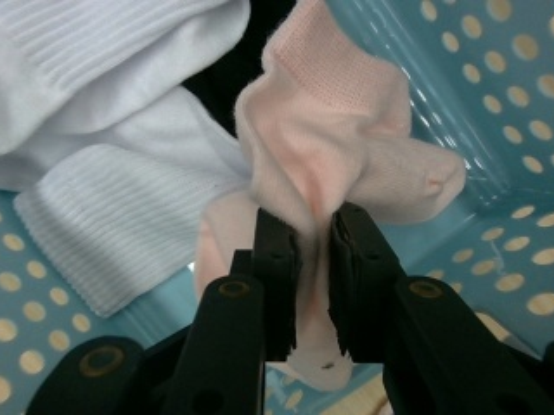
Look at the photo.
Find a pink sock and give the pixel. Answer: 317,163
